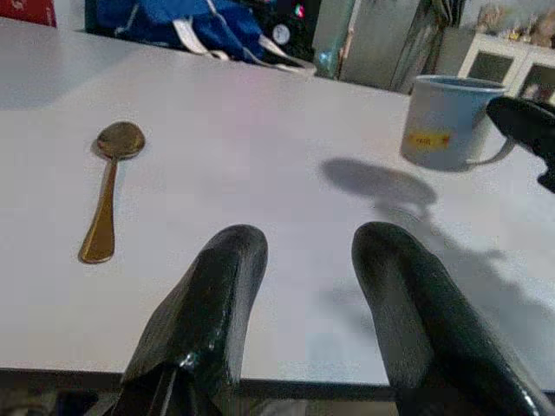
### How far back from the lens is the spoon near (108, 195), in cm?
25.0 cm

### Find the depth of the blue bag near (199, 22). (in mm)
787 mm

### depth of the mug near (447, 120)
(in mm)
298 mm

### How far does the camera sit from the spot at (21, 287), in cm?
17.6 cm

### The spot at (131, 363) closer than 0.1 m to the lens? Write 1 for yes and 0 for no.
1

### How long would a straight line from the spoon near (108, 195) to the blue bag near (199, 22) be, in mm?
677 mm

